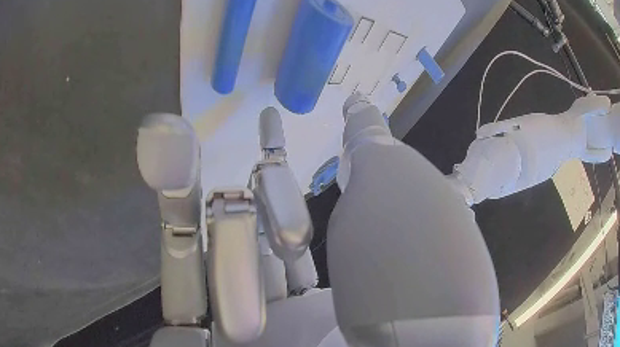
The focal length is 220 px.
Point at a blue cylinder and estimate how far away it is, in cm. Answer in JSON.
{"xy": [321, 31], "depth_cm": 10.8}
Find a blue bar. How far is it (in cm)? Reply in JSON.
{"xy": [424, 56], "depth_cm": 25.5}
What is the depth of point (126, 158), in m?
0.109
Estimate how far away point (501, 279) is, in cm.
80.8
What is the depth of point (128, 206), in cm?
13.6
